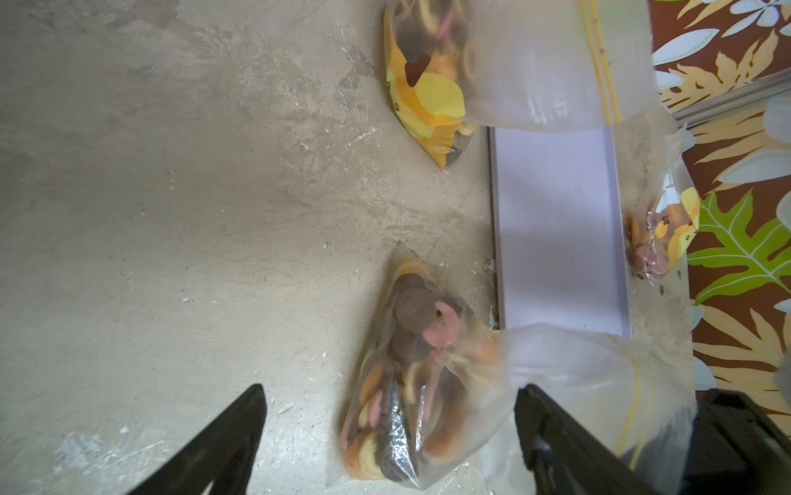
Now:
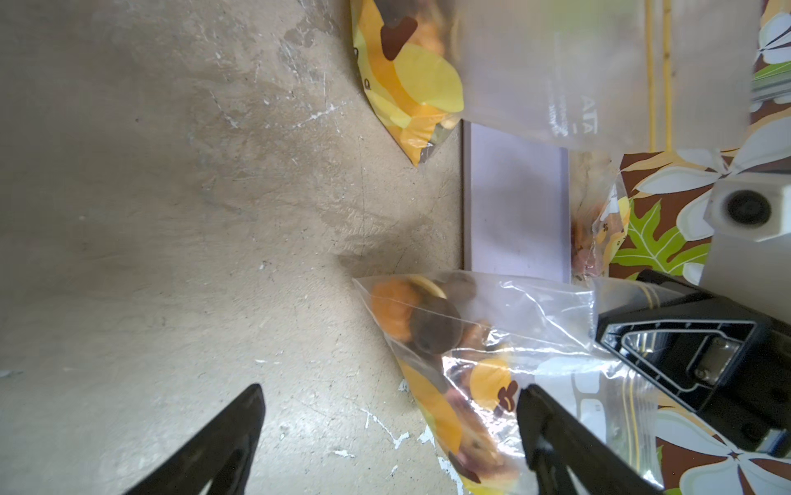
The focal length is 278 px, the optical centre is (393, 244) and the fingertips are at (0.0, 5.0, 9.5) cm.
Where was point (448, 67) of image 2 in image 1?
[454, 85]
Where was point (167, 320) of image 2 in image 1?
[267, 278]
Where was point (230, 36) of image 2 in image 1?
[303, 90]
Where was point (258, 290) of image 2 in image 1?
[323, 263]
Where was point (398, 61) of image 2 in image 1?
[417, 86]
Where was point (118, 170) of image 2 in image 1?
[241, 181]
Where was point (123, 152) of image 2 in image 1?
[244, 170]
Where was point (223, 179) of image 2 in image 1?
[300, 184]
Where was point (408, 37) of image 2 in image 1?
[425, 68]
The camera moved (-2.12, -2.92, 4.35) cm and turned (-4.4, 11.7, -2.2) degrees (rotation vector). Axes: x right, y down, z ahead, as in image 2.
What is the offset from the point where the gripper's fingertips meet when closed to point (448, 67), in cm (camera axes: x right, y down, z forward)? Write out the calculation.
Same point in image 1: (454, 85)
Lens distortion: small
Corrected for the turn = (454, 85) rotated by (4.4, -11.7, 2.2) degrees = (404, 61)
Shift in x = 404 - 448 = -44 px
Pixels from centre = 404 - 393 = 11 px
Depth = (focal length * move right - pixels from centre * move ahead) / shift = (278 * (-2.12) - 11 * 4.35) / (-44) = (-589.36 - 47.85) / (-44) = -637.21 / (-44) = 14.5 cm
Right of the camera ≈ 2.9 cm
Down from the camera ≈ -8.7 cm
Offset = (right, down, depth) - fingertips = (2.9, -8.7, 14.5) - (0.0, 5.0, 9.5) = (2.9, -13.7, 5.0) cm
Between the fingers? no
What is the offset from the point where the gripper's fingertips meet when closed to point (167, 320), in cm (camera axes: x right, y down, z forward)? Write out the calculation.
Same point in image 1: (267, 278)
Lens distortion: small
Corrected for the turn = (267, 278) rotated by (4.4, -11.7, 2.2) degrees = (191, 253)
Shift in y = 253 - 320 = -67 px
Pixels from centre = 253 - 244 = 9 px
Depth = (focal length * move down - pixels from centre * move ahead) / shift = (278 * (-2.92) - 9 * 4.35) / (-67) = (-811.76 - 39.15) / (-67) = -850.91 / (-67) = 12.7 cm
Right of the camera ≈ -10.4 cm
Down from the camera ≈ 3.3 cm
Offset = (right, down, depth) - fingertips = (-10.4, 3.3, 12.7) - (0.0, 5.0, 9.5) = (-10.4, -1.7, 3.2) cm
Between the fingers? no
